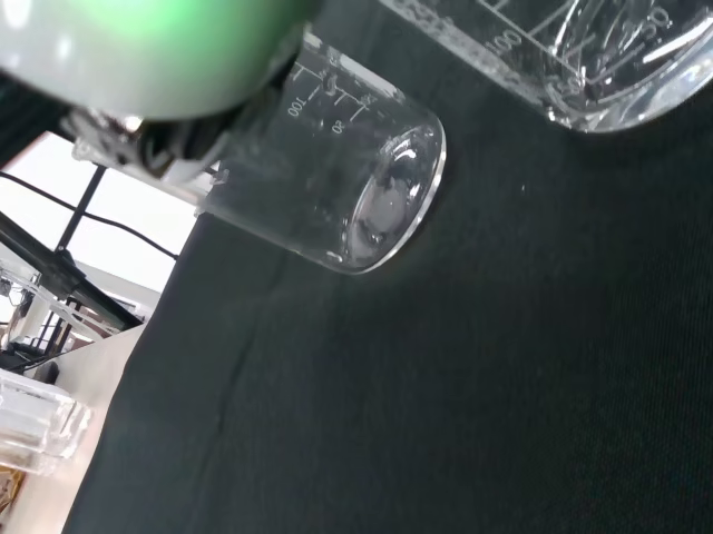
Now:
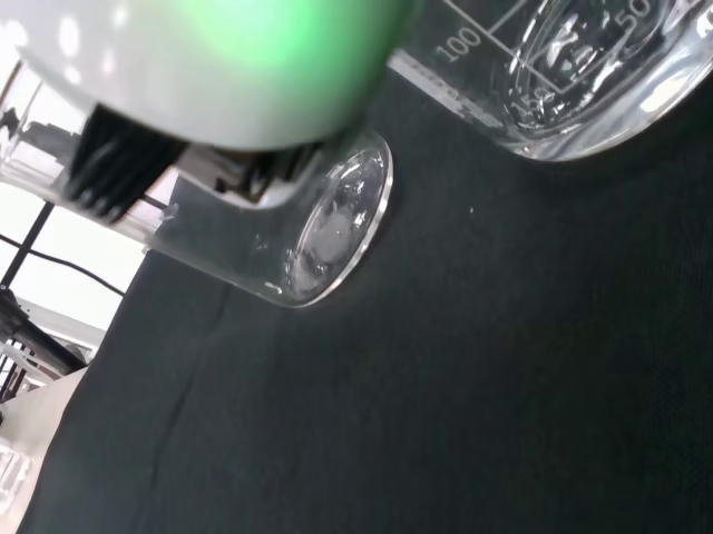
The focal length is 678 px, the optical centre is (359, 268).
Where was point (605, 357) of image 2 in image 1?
[647, 324]
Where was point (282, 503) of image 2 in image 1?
[347, 448]
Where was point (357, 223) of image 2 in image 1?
[411, 195]
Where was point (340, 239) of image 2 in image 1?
[393, 210]
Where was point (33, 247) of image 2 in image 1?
[87, 210]
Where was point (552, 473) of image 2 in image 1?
[597, 423]
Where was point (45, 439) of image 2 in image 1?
[106, 391]
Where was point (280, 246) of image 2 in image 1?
[335, 216]
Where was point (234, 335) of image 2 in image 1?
[292, 297]
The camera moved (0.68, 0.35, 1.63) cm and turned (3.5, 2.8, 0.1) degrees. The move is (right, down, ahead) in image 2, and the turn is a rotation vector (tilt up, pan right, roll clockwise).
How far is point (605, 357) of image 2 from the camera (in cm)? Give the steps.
Same point in image 1: (647, 324)
Lens distortion: small
Without the rotation = (647, 324) rotated by (-3.5, -2.8, -0.1) degrees = (611, 364)
Shift in y = 364 - 357 = 7 px, too small to triangulate
Estimated depth ≈ 10.6 cm
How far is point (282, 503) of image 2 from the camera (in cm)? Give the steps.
Same point in image 1: (347, 448)
Lens distortion: small
Without the rotation = (347, 448) rotated by (-3.5, -2.8, -0.1) degrees = (314, 494)
Shift in x = 314 - 282 = 32 px
Pixels from centre = 314 - 359 = -45 px
Depth = (focal length · move right - pixels from centre · move ahead) / shift = (678 · 0.68 - (-45) · 1.63) / 32 = (461.04 - (-73.35)) / 32 = 534.39 / 32 = 16.7 cm
